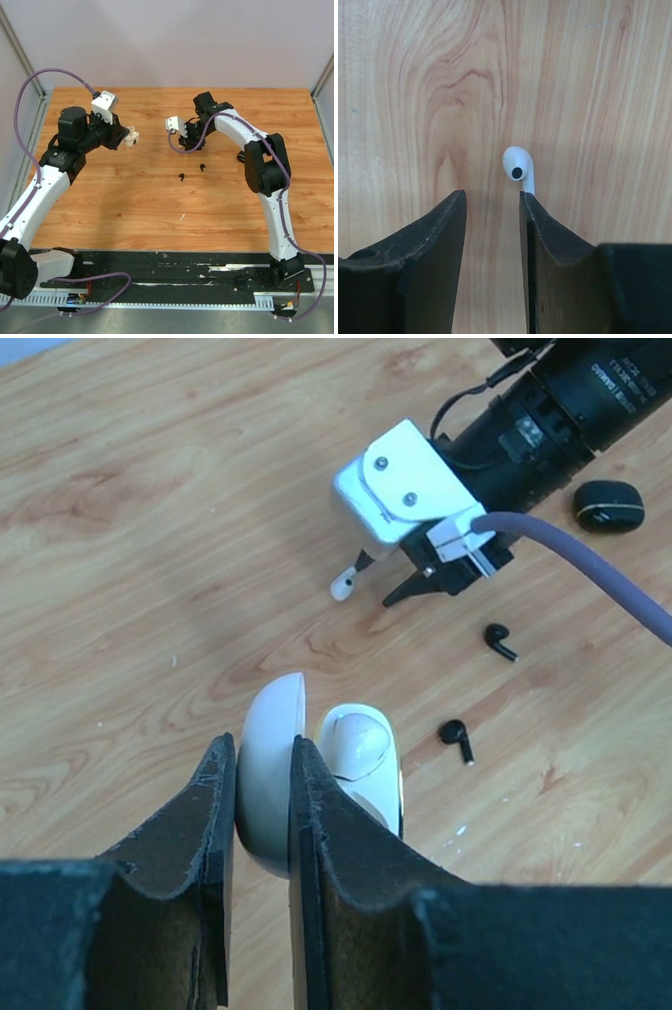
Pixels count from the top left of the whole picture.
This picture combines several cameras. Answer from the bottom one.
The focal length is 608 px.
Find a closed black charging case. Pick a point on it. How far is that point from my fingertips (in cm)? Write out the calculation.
Where the fingertips would meet: pixel (265, 750), depth ≈ 14.9 cm
Closed black charging case: pixel (608, 505), depth ≈ 47.2 cm
Ahead = object depth − fingertip depth = 47.2 − 14.9 = 32.3 cm
Right of the fingertips ≈ 26.6 cm
Down from the fingertips ≈ -15.4 cm
Total distance = √(ahead² + right² + down²) = √(32.3² + 26.6² + (-15.4)²) = 44.6 cm
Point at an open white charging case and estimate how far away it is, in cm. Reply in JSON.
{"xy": [360, 758], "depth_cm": 15.0}
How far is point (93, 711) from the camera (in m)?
0.39
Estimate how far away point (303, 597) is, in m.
0.44
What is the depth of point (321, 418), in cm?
50.1
